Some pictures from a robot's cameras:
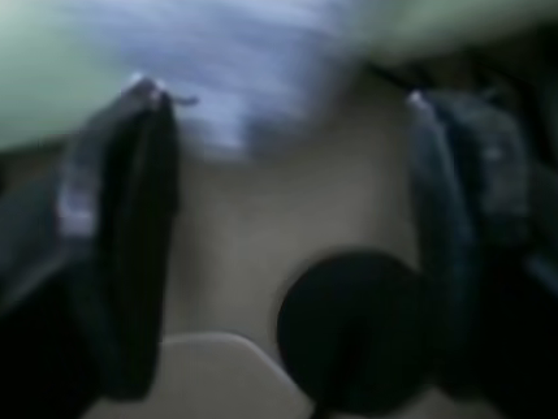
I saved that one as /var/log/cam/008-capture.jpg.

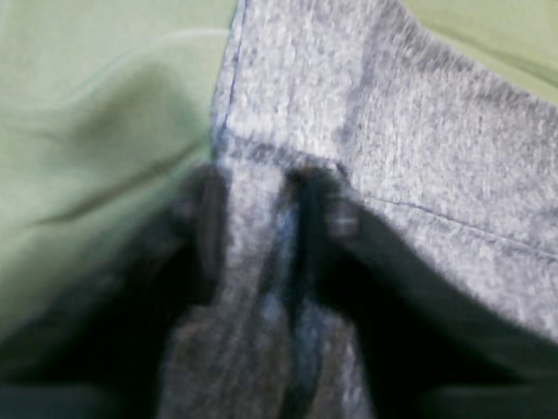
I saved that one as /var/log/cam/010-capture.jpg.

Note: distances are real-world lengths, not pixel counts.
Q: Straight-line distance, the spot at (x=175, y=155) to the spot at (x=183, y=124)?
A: 1.1cm
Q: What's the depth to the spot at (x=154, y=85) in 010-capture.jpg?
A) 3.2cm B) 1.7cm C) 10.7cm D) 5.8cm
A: C
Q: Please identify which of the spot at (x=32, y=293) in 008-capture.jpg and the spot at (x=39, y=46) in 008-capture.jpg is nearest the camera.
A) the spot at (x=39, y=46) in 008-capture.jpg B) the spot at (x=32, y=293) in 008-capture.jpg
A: B
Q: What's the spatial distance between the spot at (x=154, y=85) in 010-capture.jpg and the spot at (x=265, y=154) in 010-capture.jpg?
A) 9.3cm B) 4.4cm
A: B
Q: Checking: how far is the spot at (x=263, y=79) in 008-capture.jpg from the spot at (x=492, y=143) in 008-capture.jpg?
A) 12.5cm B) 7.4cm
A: B
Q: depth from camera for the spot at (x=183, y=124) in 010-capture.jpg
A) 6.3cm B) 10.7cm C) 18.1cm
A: B
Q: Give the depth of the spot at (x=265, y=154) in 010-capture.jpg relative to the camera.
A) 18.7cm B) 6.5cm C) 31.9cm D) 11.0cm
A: D
